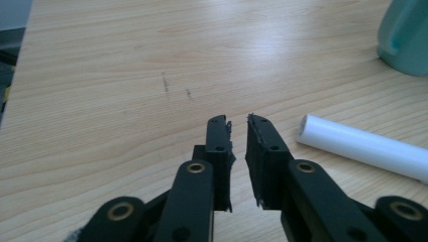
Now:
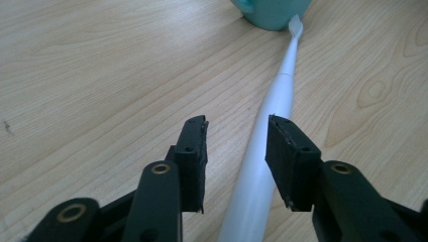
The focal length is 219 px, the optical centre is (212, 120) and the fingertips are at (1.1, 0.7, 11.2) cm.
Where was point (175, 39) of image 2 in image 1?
[314, 63]
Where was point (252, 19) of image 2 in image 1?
[391, 62]
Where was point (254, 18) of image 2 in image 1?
[394, 61]
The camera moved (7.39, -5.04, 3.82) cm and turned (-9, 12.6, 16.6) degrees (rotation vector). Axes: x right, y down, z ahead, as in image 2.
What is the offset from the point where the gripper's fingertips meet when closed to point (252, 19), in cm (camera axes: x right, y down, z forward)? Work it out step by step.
Same point in image 1: (391, 62)
Lens distortion: small
With the camera's turn undone = (391, 62) rotated by (9, -12.6, -16.6) degrees = (305, -6)
Parallax in x = 305 - 252 = 53 px
Pixels from centre = 305 - 212 = 93 px
Depth = (focal length * move right - pixels from centre * move ahead) / parallax = (219 * 7.39 - 93 * 3.82) / 53 = (1618.41 - 355.26) / 53 = 1263.15 / 53 = 23.8 cm
Right of the camera = (x - centre x) * depth / focal length = (252 - 212) * 23.8 / 219 = 4.3 cm
Down from the camera = (y - centre y) * depth / focal length = (19 - 120) * 23.8 / 219 = -11.0 cm
From the fingertips = (right, down, depth) - fingertips = (4.3, -11.0, 23.8) - (1.1, 0.7, 11.2) = (3.2, -11.7, 12.6) cm
Between the fingers? no
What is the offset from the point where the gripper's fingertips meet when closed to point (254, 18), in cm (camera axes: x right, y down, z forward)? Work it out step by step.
Same point in image 1: (394, 61)
Lens distortion: small
With the camera's turn undone = (394, 61) rotated by (9, -12.6, -16.6) degrees = (308, -8)
Parallax in x = 308 - 254 = 54 px
Pixels from centre = 308 - 212 = 96 px
Depth = (focal length * move right - pixels from centre * move ahead) / parallax = (219 * 7.39 - 96 * 3.82) / 54 = (1618.41 - 366.72) / 54 = 1251.69 / 54 = 23.2 cm
Right of the camera = (x - centre x) * depth / focal length = (254 - 212) * 23.2 / 219 = 4.4 cm
Down from the camera = (y - centre y) * depth / focal length = (18 - 120) * 23.2 / 219 = -10.8 cm
From the fingertips = (right, down, depth) - fingertips = (4.4, -10.8, 23.2) - (1.1, 0.7, 11.2) = (3.3, -11.5, 12.0) cm
Between the fingers? no
